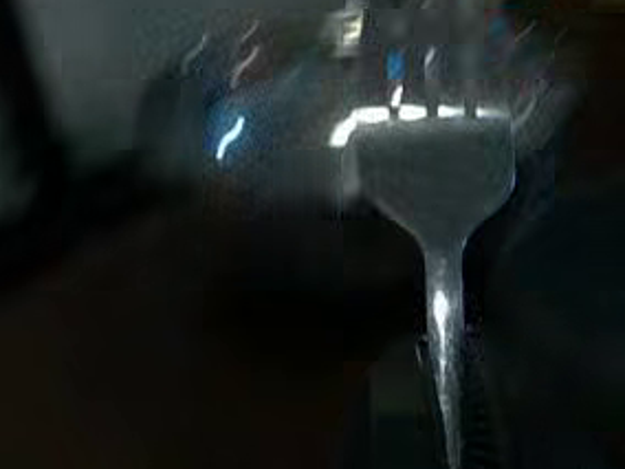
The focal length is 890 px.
i need the depth for point (408, 122)

It's 14.0 cm away.

Which of the two, point (472, 432) or point (386, 144), is further from the camera?

Point (386, 144) is further away.

between point (520, 445) and point (443, 201) which is further from camera

I think point (443, 201).

Point (359, 428) and point (408, 122): distance?

It comes to 6.4 cm.

Determine whether point (359, 428) is located at a distance greater than 20 cm from the camera.

nope

Measure the straight-line distance from point (520, 445) to point (386, 144).

Close to 6.3 cm.

